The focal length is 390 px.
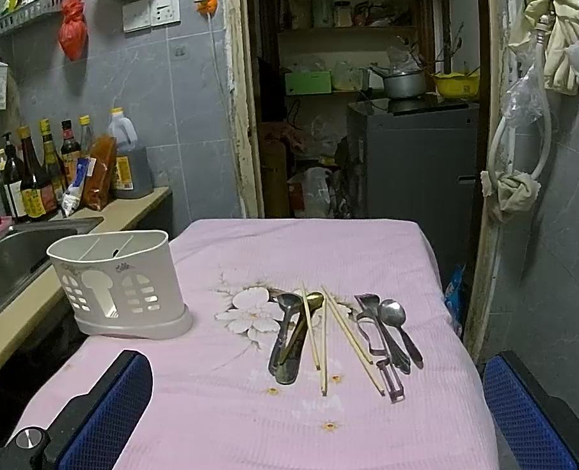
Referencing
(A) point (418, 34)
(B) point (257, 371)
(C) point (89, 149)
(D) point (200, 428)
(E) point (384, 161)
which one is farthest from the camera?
(A) point (418, 34)

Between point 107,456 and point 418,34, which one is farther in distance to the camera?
point 418,34

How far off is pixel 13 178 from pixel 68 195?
19.5 cm

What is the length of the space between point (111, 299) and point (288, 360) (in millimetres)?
236

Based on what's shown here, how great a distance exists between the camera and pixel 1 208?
0.985 meters

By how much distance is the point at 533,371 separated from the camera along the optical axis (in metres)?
0.964

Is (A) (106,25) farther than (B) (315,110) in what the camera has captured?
No

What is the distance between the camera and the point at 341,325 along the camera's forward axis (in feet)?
1.576

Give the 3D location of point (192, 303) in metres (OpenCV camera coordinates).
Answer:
(-0.141, 0.098, 0.554)

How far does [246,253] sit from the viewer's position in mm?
677

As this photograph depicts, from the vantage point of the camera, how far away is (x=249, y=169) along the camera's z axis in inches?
42.73

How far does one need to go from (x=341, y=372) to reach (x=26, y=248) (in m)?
0.947

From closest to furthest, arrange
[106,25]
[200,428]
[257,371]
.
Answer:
[200,428] → [257,371] → [106,25]

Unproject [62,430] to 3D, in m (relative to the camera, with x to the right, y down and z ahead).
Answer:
(-0.052, 0.043, 0.069)

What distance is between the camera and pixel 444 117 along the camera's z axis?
4.297 ft

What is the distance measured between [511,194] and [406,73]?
0.875 m

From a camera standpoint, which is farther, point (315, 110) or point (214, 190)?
point (315, 110)

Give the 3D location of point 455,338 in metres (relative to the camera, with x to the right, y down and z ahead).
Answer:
(0.204, 0.128, 0.444)

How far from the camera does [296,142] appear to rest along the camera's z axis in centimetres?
212.9

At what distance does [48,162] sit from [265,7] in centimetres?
153.5

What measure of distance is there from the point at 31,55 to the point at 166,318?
1.077 m

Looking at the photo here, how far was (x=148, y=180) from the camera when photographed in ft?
3.434

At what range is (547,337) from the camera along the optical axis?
899 millimetres
